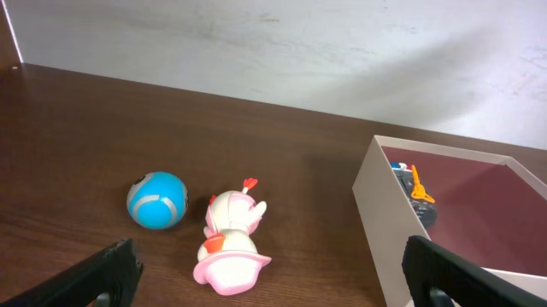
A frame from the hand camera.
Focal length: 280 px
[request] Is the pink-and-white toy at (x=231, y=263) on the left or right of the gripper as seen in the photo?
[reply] Left.
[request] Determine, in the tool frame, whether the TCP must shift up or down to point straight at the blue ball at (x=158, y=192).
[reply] Down.
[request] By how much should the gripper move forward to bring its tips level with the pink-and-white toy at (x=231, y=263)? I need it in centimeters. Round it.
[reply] About 9 centimeters.
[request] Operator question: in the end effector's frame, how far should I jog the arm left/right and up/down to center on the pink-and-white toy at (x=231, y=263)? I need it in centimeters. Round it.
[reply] Left: 4 centimeters, down: 11 centimeters.
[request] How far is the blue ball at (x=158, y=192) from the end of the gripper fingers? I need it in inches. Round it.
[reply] About 8 inches.
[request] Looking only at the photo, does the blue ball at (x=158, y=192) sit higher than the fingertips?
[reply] Yes.
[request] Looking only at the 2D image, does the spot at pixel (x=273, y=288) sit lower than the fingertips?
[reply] Yes.
